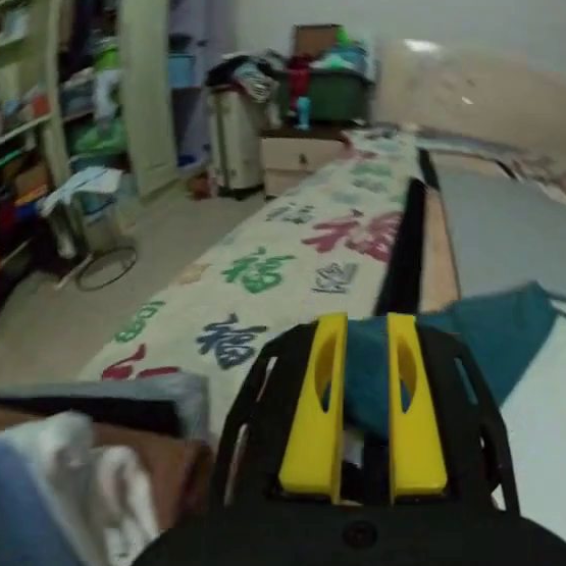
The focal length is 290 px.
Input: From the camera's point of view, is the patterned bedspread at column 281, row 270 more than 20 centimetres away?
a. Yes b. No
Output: a.
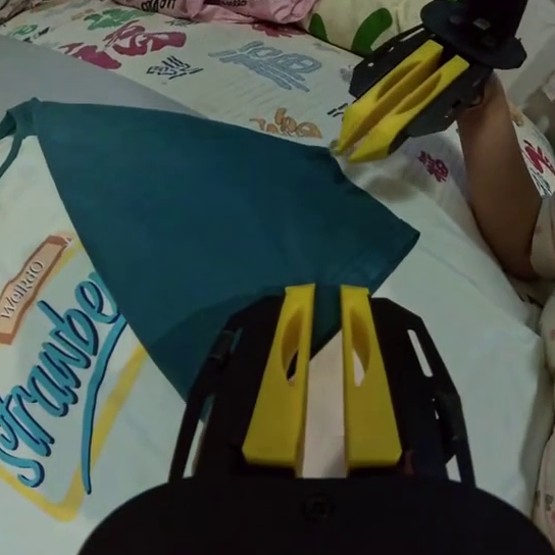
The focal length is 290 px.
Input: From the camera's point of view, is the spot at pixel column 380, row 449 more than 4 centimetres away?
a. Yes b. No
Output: a.
